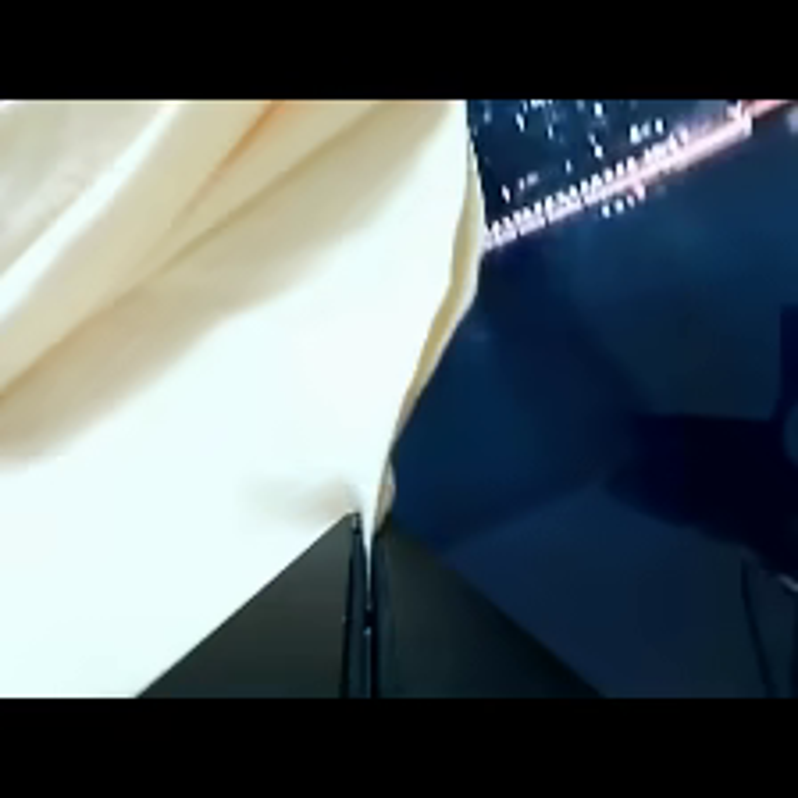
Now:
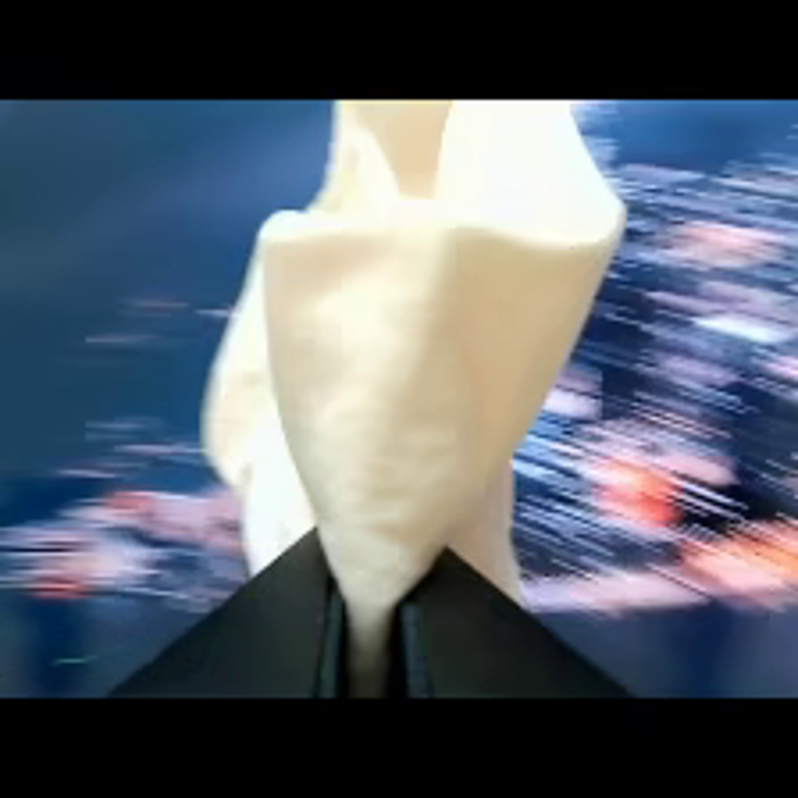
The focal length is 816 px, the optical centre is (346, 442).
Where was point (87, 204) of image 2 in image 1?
out of view
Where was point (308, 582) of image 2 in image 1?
on the gripper
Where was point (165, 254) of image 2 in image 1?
out of view
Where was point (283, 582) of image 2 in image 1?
on the gripper
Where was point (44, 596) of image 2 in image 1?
out of view
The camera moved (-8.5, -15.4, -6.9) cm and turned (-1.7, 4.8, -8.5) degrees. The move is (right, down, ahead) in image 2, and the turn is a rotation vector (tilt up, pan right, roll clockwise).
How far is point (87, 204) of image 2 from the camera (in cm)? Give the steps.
Same point in image 1: out of view, so can't triangulate
Estimated depth ≈ 47.8 cm
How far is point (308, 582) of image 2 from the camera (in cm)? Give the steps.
Same point in image 1: it moves with the camera, so can't triangulate
Estimated depth ≈ 12.8 cm
